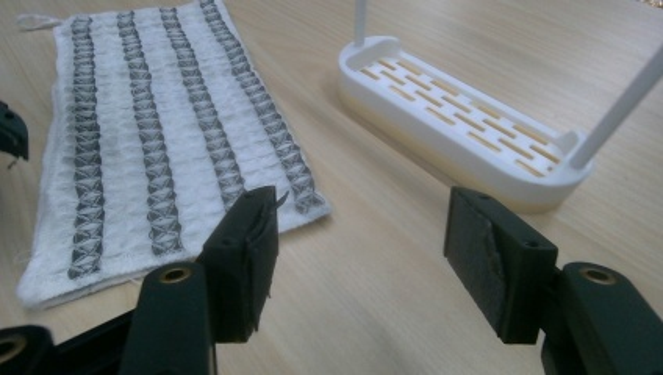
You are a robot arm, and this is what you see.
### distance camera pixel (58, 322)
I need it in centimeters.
14.2 cm.

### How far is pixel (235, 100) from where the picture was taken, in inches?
It's about 8.9 in away.

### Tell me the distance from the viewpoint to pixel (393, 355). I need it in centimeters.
About 13.7 cm.

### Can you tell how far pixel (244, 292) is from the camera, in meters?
The camera is 0.070 m from pixel (244, 292).

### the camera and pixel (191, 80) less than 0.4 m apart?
yes

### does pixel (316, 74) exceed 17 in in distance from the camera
no

